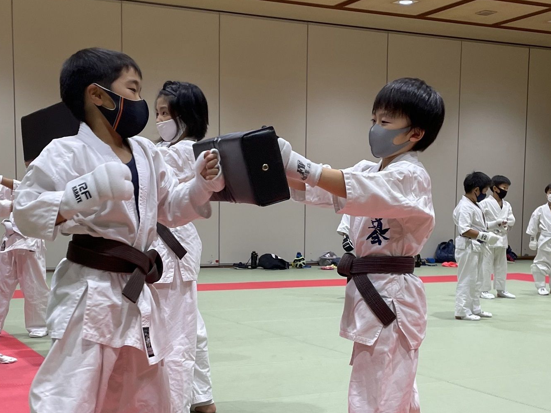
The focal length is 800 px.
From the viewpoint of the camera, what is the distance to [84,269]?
7.56 ft

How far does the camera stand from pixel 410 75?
618 inches

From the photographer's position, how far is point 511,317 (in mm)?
7964

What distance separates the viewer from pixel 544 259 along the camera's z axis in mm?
10585

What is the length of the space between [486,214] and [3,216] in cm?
638

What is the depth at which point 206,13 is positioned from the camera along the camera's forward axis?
13.6 m

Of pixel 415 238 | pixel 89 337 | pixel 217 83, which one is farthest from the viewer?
pixel 217 83

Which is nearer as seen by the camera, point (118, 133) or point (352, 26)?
point (118, 133)

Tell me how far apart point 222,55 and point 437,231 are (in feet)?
18.1

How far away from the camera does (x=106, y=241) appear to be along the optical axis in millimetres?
2285

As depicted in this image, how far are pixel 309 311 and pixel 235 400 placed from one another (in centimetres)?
380

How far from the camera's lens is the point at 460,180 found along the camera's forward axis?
51.6ft

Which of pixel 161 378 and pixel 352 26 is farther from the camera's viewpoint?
pixel 352 26

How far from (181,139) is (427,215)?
1.62 metres

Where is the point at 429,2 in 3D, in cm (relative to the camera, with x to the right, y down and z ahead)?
(247, -324, 1322)

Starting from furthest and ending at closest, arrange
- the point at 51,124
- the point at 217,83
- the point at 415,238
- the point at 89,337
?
the point at 217,83 → the point at 51,124 → the point at 415,238 → the point at 89,337

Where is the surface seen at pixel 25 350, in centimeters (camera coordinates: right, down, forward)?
(-184, 106, 575)

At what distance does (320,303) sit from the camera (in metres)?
8.88

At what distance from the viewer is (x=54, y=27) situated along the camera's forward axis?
1253cm

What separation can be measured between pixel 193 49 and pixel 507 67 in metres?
6.63

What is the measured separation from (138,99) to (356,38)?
42.5 ft

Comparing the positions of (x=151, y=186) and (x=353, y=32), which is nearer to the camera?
(x=151, y=186)

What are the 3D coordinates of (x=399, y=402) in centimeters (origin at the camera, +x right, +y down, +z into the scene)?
(39, 62, 250)
